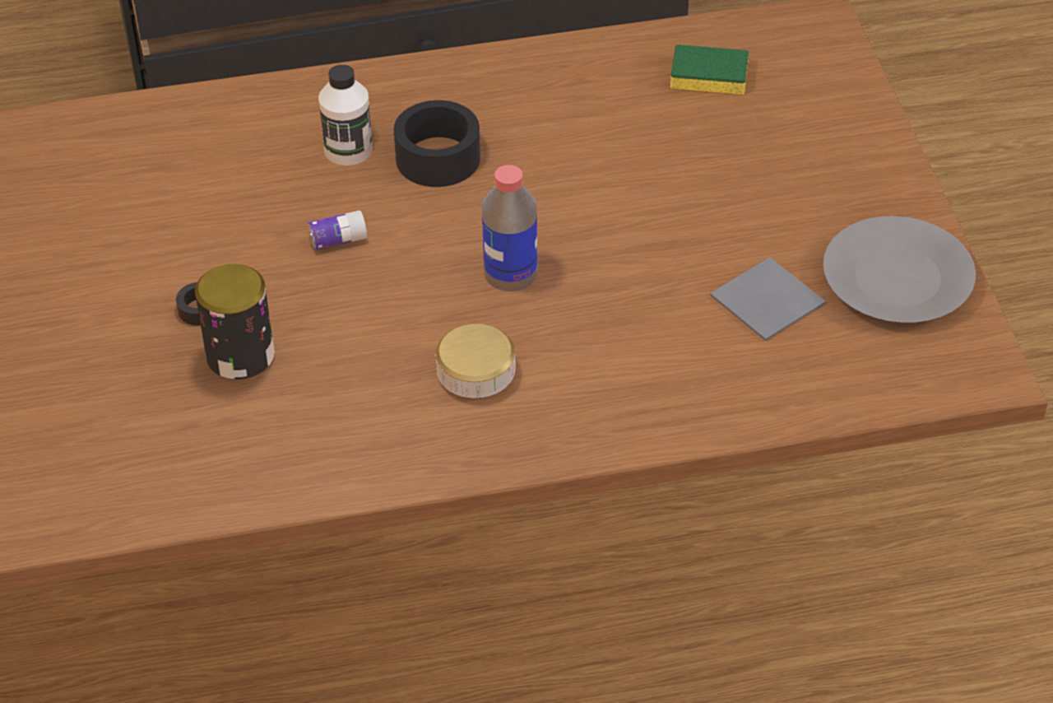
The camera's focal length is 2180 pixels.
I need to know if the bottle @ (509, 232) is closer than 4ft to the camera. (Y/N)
N
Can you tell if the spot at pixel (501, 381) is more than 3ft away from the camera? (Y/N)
Y
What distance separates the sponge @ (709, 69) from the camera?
That's 8.8ft.
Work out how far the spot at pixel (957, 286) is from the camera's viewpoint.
The camera is 8.0ft from the spot at pixel (957, 286).
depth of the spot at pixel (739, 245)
Close to 8.2ft.
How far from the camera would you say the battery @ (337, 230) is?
Somewhere near 8.1ft.
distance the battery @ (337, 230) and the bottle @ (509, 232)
It's about 0.7ft.
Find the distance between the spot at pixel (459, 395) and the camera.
Looks like 7.7ft.
